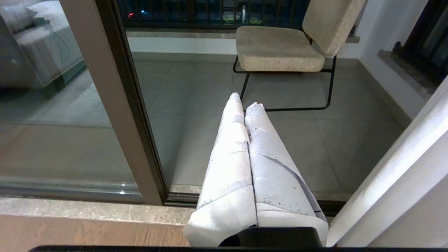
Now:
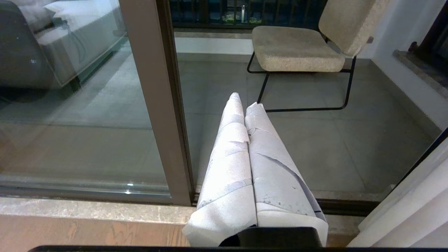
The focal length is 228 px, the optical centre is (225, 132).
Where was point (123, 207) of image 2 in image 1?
[95, 206]
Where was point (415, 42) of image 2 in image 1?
[399, 42]
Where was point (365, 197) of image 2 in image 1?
[339, 197]
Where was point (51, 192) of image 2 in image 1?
[24, 191]
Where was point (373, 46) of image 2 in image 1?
[360, 46]
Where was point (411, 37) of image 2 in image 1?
[394, 37]
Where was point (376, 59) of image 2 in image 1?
[363, 59]
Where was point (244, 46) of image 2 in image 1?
[230, 45]
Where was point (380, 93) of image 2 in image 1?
[365, 93]
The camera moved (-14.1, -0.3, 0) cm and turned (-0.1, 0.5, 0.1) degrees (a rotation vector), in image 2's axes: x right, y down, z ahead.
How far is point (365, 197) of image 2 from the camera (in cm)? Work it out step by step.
In image 1: (339, 197)
Lens distortion: small
Corrected for the turn = (339, 197) rotated by (0.1, -0.5, -0.1) degrees = (337, 196)
Disparity in x = 337 - 365 = -28 px
Pixels from centre = 337 - 225 = 112 px
Depth = (focal length * move right - pixels from centre * move ahead) / disparity = (228 * (-14.1) - 112 * 0) / (-28) = (-3214.8 - 0) / (-28) = -3214.8 / (-28) = 114.8 cm
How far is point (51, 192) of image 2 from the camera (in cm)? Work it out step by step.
In image 1: (24, 191)
Lens distortion: small
Corrected for the turn = (24, 191) rotated by (0.1, -0.5, -0.1) degrees = (21, 191)
Disparity in x = 21 - 51 = -30 px
Pixels from centre = 21 - 225 = -204 px
Depth = (focal length * move right - pixels from centre * move ahead) / disparity = (228 * (-14.1) - (-204) * 0) / (-30) = (-3214.8 - 0) / (-30) = -3214.8 / (-30) = 107.2 cm
